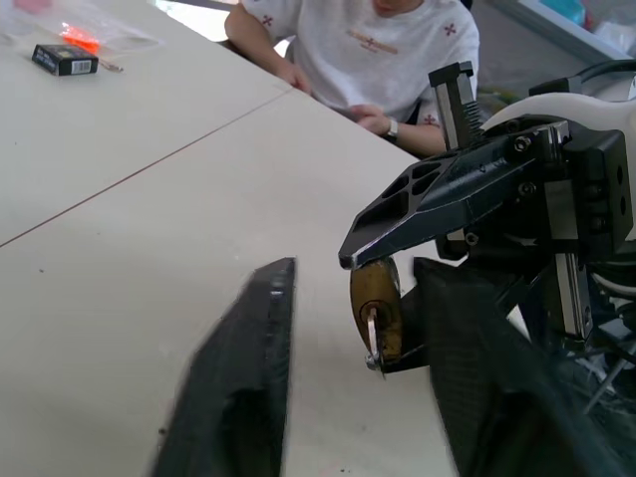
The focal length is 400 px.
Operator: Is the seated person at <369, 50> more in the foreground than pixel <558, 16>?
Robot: yes
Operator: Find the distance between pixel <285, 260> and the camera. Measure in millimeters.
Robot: roughly 115mm
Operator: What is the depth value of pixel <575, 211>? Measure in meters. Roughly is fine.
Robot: roughly 0.12m
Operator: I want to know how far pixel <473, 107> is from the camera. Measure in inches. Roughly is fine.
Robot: roughly 5in
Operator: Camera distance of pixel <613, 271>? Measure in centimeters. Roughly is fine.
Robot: roughly 23cm
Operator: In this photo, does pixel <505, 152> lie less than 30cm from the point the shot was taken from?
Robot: yes
